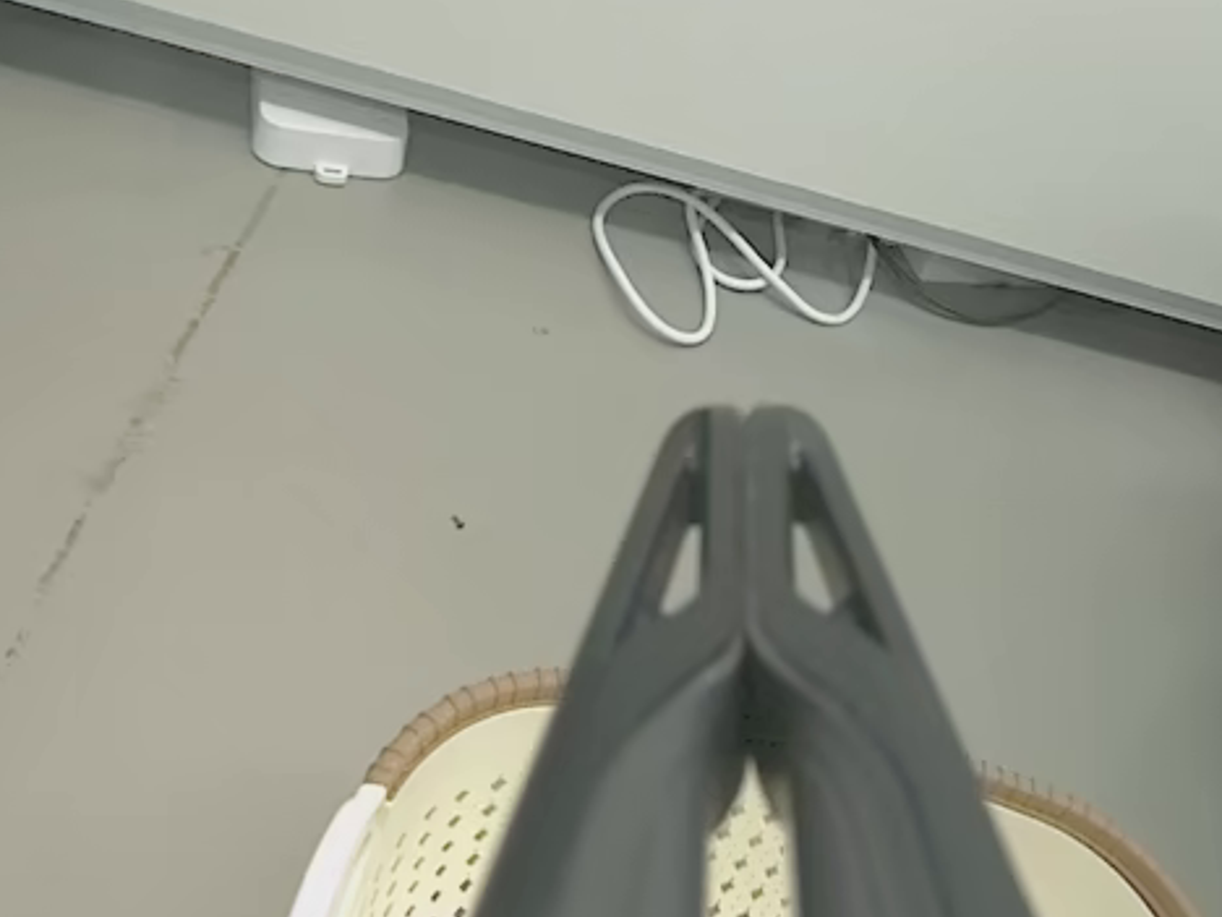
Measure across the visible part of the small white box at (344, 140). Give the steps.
Actual size: about 9.4 cm
Endpoints: (253, 114), (404, 158)
Apparent size = sqrt((404 - 253)^2 + (158 - 114)^2) = 157 px
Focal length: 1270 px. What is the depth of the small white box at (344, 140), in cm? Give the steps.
Distance from the camera = focal length * actual size / apparent size = 1270 * 9.4 / 157 = 76.0 cm
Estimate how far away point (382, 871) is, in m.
0.408
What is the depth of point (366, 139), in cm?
80.9
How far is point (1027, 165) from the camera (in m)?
0.828
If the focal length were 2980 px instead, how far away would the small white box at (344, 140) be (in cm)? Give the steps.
Distance from the camera = focal length * actual size / apparent size = 2980 * 9.4 / 157 = 178.4 cm
